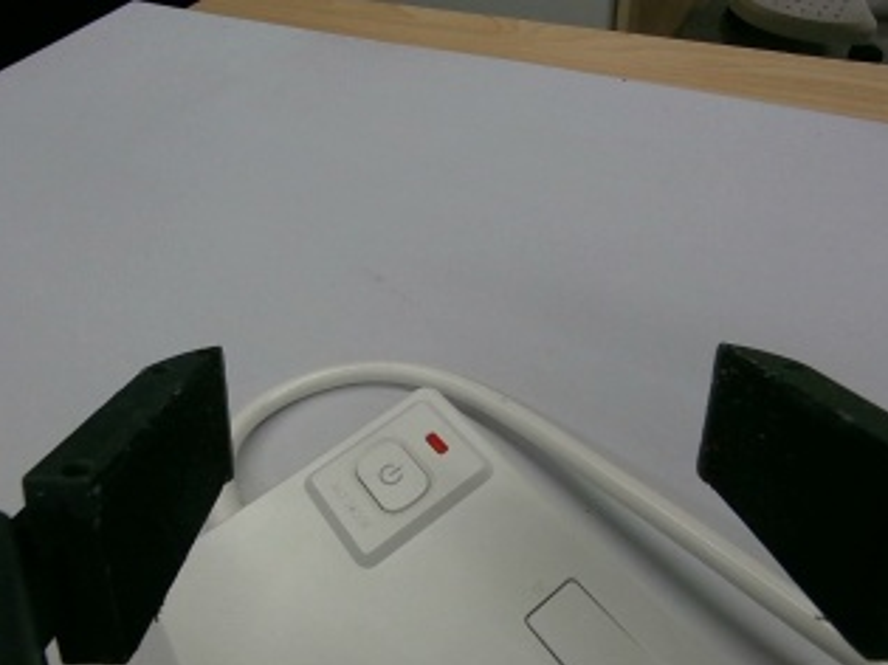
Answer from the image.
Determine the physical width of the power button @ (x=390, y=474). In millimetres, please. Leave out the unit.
17
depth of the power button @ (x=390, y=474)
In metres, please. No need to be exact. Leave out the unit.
0.15
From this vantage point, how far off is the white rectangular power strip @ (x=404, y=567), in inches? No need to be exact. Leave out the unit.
5
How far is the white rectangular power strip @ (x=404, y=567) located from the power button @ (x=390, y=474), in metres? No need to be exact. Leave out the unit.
0.02
